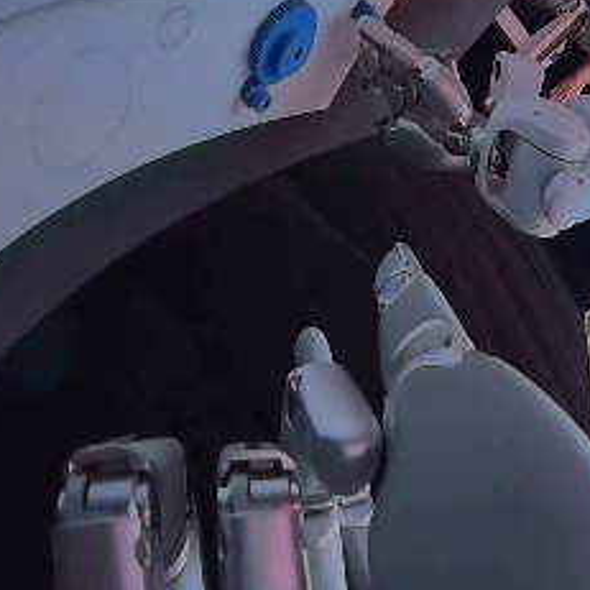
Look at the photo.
The spot at pixel (164,149) — depth?
A: 10.4 in B: 29.0 in C: 20.6 in D: 14.7 in
Answer: A: 10.4 in
Work out whether the spot at pixel (123,218) or the spot at pixel (586,289) is the more distant one.
A: the spot at pixel (586,289) B: the spot at pixel (123,218)
Answer: A: the spot at pixel (586,289)
The spot at pixel (300,95) and the spot at pixel (195,118): which of them is farther from the lens?
A: the spot at pixel (195,118) B: the spot at pixel (300,95)
Answer: B: the spot at pixel (300,95)
Not the pixel distance, the real one: how far is the spot at pixel (586,289) from the spot at pixel (195,118)?
A: 120.4 in B: 68.2 in C: 212.7 in D: 375.8 in
Answer: A: 120.4 in
